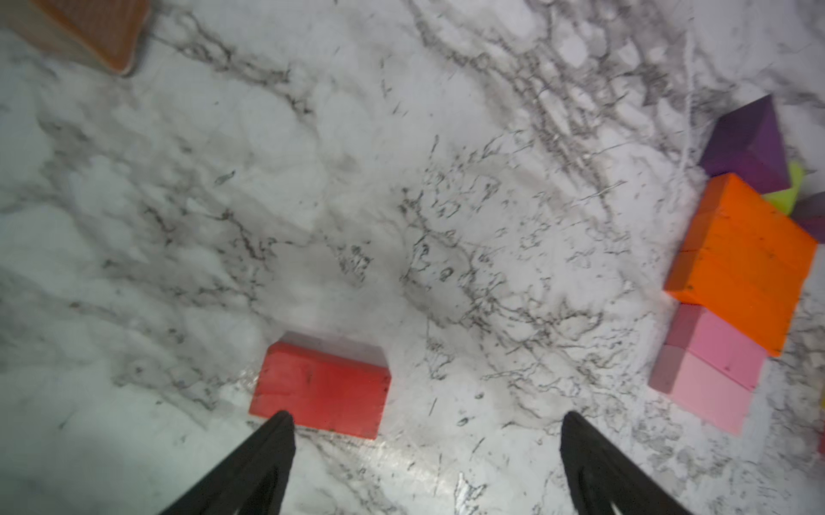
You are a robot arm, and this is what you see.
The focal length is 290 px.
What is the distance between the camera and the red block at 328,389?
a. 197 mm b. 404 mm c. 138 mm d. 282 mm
c. 138 mm

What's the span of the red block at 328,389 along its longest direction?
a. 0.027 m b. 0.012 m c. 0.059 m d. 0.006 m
c. 0.059 m

